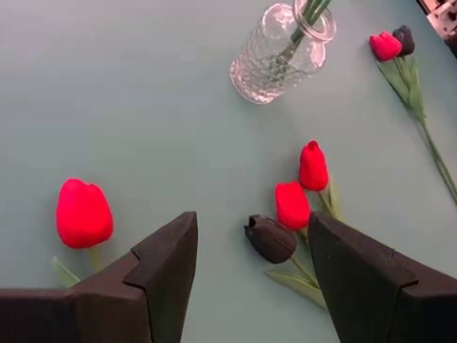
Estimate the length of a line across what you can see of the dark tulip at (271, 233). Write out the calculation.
True size ~ 3.0 cm
Endpoints: (259, 252), (279, 223)
Size in pixels = sqrt((279 - 259)**2 + (252 - 223)**2) = 35 px
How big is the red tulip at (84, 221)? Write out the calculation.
True size ~ 4.3 cm
Endpoints: (81, 181), (86, 247)
Size in pixels = sqrt((86 - 81)**2 + (247 - 181)**2) = 66 px
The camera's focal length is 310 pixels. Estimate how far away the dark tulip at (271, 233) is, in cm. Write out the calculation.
Distance = focal length * true size / size in pixels = 310 * 3.0 / 35 = 26.6 cm
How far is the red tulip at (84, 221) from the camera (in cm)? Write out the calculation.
Distance = focal length * true size / size in pixels = 310 * 4.3 / 66 = 20.2 cm
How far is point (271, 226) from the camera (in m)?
0.26
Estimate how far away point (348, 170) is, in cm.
36.6
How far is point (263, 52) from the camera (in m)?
0.28
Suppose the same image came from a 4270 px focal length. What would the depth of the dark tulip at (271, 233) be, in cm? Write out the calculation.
Distance = focal length * true size / size in pixels = 4270 * 3.0 / 35 = 366.0 cm
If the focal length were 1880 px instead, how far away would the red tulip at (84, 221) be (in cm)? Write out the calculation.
Distance = focal length * true size / size in pixels = 1880 * 4.3 / 66 = 122.5 cm
